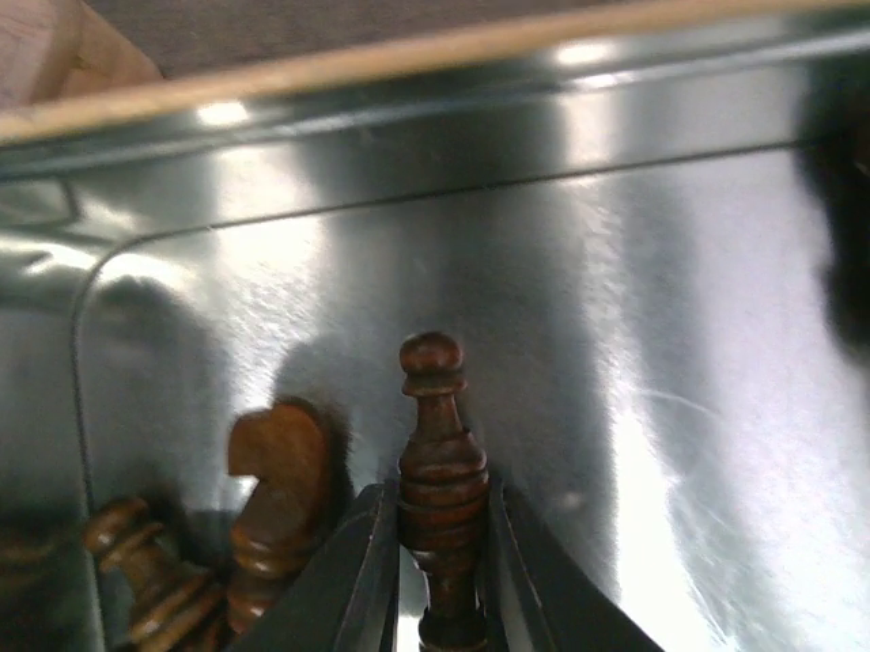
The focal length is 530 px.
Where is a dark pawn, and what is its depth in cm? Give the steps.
Pixel: (442, 465)
Opposite edges: (400, 492), (487, 492)
Size in the image = 487 - 400 = 87 px
Real size: about 1.5 cm
Distance from the camera = focal length * real size / size in the image = 530 * 1.5 / 87 = 9.1 cm
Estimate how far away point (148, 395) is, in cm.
10.6
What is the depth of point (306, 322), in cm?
10.5
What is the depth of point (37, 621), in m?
0.11
